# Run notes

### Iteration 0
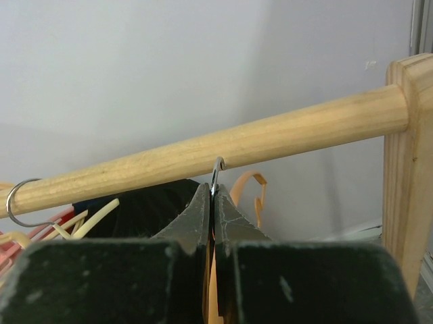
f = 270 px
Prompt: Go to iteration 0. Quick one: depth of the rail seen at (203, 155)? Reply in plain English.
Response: The range from the camera to the rail seen at (203, 155) is 18.7 centimetres.


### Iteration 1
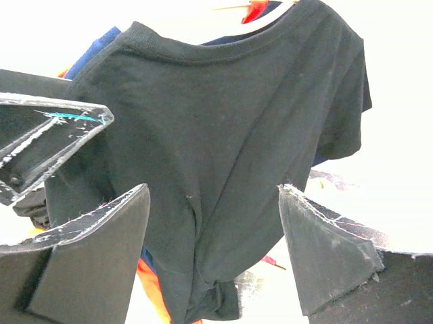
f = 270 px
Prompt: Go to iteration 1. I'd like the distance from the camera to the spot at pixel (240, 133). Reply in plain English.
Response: The depth of the spot at pixel (240, 133) is 33.8 centimetres.

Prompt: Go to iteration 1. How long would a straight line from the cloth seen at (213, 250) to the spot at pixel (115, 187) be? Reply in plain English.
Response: As the crow flies, the cloth seen at (213, 250) to the spot at pixel (115, 187) is 20.3 centimetres.

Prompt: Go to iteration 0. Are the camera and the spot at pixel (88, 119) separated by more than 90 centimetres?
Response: No

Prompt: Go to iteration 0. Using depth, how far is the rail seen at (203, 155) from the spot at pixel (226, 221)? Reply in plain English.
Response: The estimated distance from the spot at pixel (226, 221) to the rail seen at (203, 155) is 9.9 centimetres.

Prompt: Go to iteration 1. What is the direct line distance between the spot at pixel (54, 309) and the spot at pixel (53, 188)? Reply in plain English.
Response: The direct distance between the spot at pixel (54, 309) and the spot at pixel (53, 188) works out to 23.6 centimetres.

